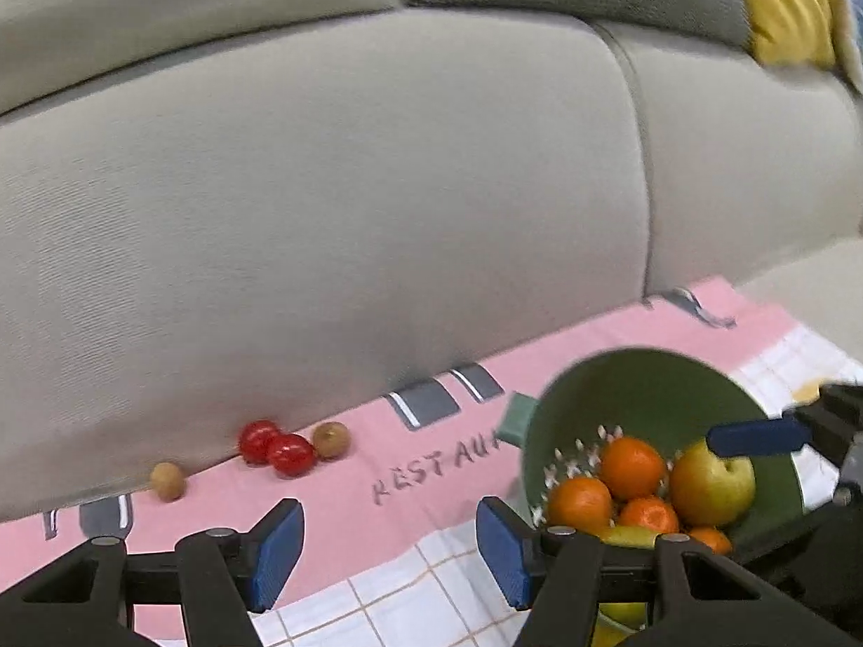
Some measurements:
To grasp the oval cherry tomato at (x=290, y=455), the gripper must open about 3.3 cm.
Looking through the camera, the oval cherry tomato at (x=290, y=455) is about 35.5 cm away.
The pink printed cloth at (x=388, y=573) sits 30.3 cm from the camera.
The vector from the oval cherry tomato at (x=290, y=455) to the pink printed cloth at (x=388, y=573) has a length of 10.6 cm.
